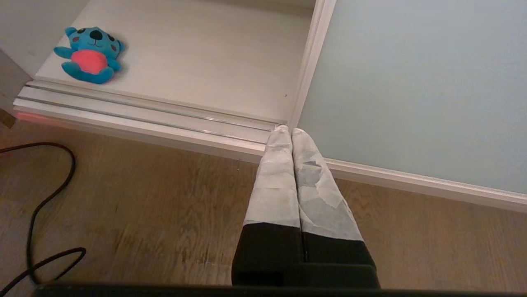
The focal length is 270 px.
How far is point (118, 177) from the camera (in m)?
0.72
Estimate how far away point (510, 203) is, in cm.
75.0
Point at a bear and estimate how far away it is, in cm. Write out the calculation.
Position in the image: (92, 54)
Opposite edges: (75, 78), (103, 31)
Apparent size = √((103 - 75)² + (78 - 31)²) = 55 px
True size ≈ 15.6 cm
Depth = focal length · true size / apparent size = 270 · 15.6 / 55 = 76.6 cm
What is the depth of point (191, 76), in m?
0.78
